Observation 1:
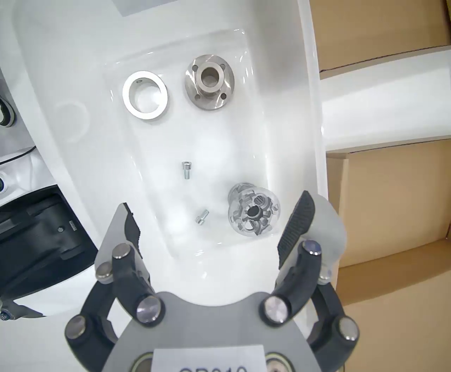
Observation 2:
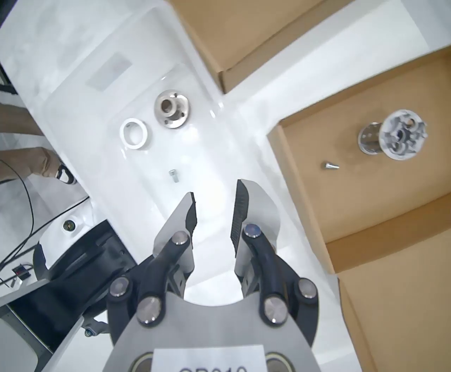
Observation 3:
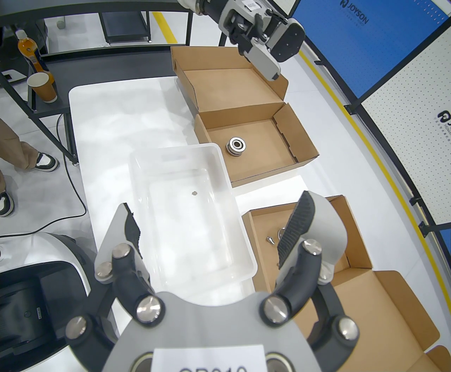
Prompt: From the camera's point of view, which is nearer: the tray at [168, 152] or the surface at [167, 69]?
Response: the tray at [168, 152]

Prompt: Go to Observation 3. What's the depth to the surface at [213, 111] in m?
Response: 0.476 metres

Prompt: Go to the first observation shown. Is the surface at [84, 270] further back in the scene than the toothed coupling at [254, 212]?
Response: yep

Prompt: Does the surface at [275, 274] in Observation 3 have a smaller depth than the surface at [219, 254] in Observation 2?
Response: nope

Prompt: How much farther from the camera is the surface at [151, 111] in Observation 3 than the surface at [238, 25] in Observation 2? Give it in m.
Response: 0.250 metres

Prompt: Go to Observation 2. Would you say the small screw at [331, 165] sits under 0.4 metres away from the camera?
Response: yep

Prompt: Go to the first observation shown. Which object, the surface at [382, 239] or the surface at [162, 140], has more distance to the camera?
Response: the surface at [382, 239]

